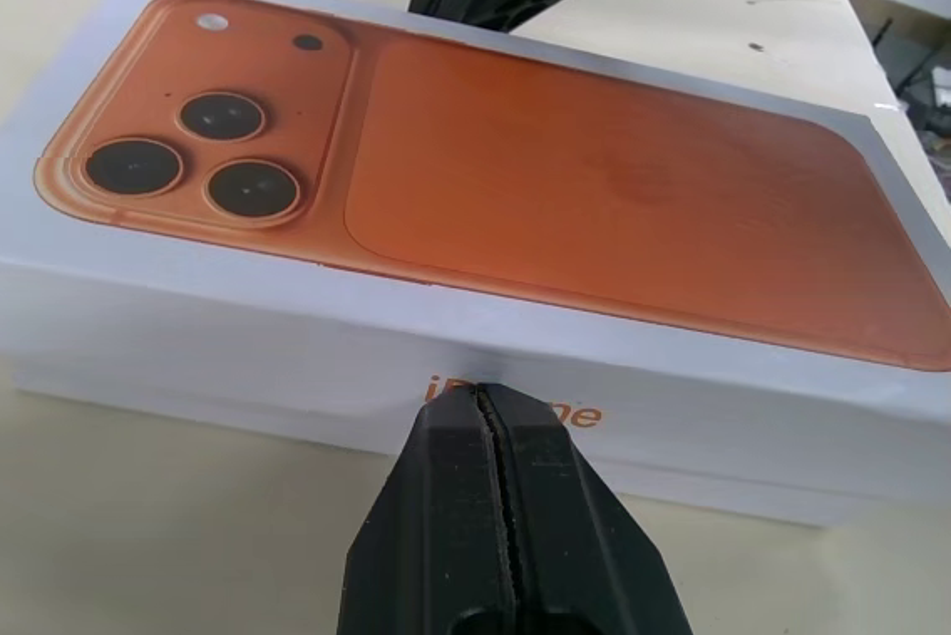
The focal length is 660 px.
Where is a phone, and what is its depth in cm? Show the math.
Pixel: (241, 123)
Edges: (84, 94), (915, 250)
Apparent size = sqrt((915 - 84)^2 + (250 - 94)^2) = 846 px
Real size: about 15.2 cm
Distance = focal length * real size / apparent size = 660 * 15.2 / 846 = 11.9 cm
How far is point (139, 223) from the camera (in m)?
0.09
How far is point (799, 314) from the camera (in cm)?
10.3
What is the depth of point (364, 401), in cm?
10.5
